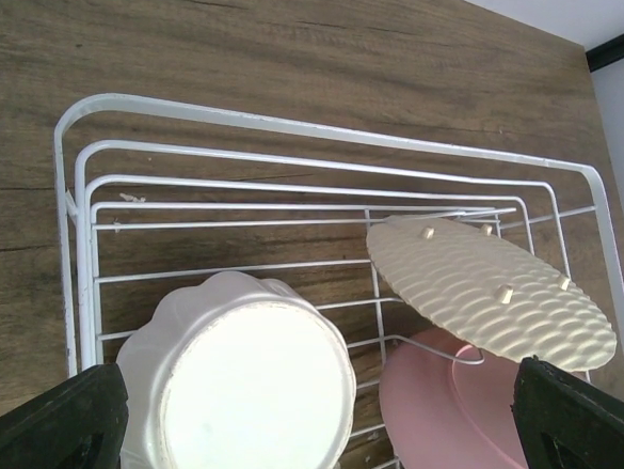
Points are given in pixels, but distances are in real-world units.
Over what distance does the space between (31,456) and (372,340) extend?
0.950 ft

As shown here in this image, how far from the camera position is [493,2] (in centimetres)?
52.2

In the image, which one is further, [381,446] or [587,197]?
[587,197]

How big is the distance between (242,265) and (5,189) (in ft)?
0.461

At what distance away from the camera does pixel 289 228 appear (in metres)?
0.314

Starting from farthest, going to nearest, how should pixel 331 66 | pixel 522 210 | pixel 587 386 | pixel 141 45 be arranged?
pixel 522 210
pixel 331 66
pixel 141 45
pixel 587 386

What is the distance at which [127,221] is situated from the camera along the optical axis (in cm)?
25.2

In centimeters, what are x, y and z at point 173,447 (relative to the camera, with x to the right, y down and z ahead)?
(-6.3, 9.6, 18.8)

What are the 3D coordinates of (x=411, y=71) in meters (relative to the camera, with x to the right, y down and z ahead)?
(0.101, -0.167, 0.425)

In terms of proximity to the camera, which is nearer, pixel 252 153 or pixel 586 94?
pixel 252 153

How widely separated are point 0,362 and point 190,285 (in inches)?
4.03

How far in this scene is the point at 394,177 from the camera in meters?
0.383

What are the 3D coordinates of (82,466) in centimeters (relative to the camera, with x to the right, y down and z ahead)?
(-4.5, 4.5, 8.1)

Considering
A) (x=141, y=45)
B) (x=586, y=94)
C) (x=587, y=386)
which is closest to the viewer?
(x=587, y=386)

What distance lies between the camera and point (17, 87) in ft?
0.764

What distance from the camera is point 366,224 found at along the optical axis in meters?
0.356

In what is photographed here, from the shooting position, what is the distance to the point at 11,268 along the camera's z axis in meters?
0.217

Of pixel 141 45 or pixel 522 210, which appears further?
pixel 522 210

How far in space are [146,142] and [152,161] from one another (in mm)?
13

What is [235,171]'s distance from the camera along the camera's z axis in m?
0.297

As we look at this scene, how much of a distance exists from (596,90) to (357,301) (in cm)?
68.0

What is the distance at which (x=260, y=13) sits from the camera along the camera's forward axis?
33.4 cm

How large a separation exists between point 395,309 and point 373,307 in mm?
24
